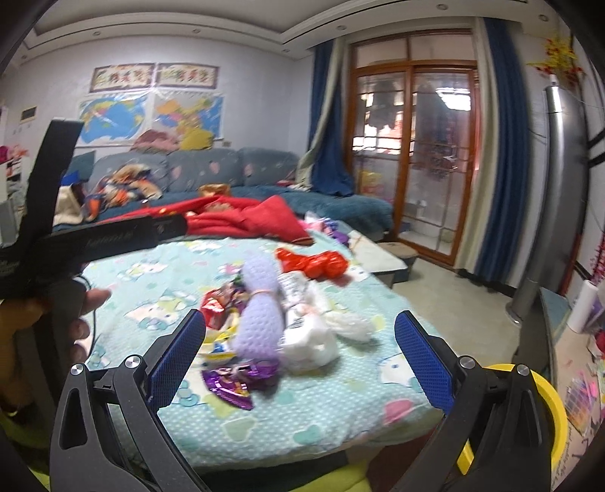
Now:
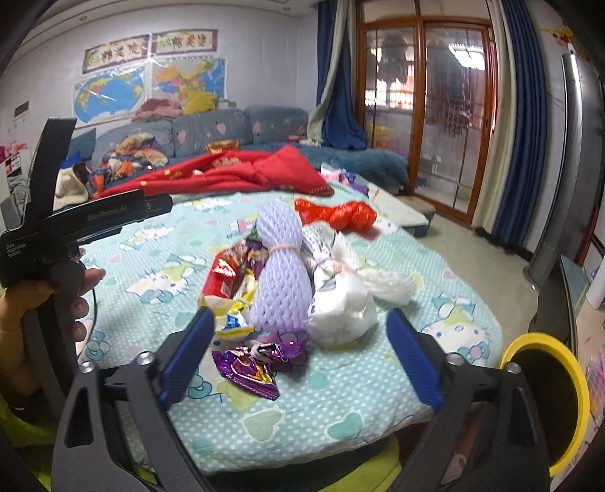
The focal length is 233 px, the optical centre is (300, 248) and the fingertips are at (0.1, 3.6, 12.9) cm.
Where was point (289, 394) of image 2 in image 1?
[261, 407]
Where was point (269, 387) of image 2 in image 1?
[245, 400]
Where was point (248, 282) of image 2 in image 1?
[233, 318]
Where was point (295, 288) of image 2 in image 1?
[270, 325]
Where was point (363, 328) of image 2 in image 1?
[326, 359]
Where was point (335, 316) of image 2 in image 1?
[301, 347]
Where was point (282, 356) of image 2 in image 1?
[256, 375]
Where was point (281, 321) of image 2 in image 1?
[258, 349]
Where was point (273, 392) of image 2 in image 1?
[248, 404]
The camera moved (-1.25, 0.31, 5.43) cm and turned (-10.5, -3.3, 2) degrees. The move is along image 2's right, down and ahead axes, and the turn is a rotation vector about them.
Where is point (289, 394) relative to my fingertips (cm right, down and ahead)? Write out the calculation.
Same point in image 1: (261, 407)
Lens distortion: too large to triangulate
Estimated depth ≈ 15.8 cm
Right of the camera ≈ -0.9 cm
Down from the camera ≈ 11.6 cm
From the fingertips = (right, down, depth) - fingertips = (-0.9, 11.6, 15.8) - (0.1, 3.6, 12.9) = (-1.0, 8.0, 2.9) cm
Between the fingers? no
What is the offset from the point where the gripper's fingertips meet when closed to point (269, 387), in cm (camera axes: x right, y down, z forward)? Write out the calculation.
Same point in image 1: (245, 400)
Lens distortion: too large to triangulate
Estimated depth ≈ 15.5 cm
Right of the camera ≈ -2.4 cm
Down from the camera ≈ 10.7 cm
From the fingertips = (right, down, depth) - fingertips = (-2.4, 10.7, 15.5) - (0.1, 3.6, 12.9) = (-2.5, 7.1, 2.6) cm
Between the fingers? no
